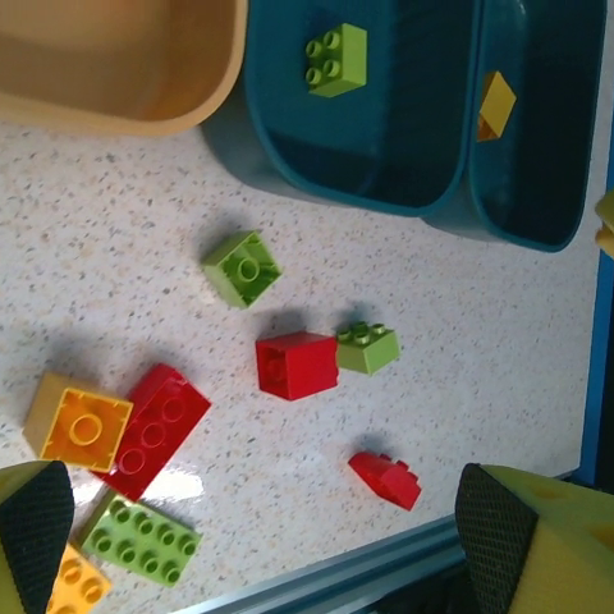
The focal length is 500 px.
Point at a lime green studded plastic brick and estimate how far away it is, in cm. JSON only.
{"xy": [338, 54], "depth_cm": 29.0}
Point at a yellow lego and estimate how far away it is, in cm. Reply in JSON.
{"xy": [76, 422], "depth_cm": 21.2}
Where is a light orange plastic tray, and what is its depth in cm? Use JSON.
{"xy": [113, 67], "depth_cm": 24.4}
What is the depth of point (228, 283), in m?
0.267
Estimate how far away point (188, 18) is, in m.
0.240
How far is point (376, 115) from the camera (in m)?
0.349
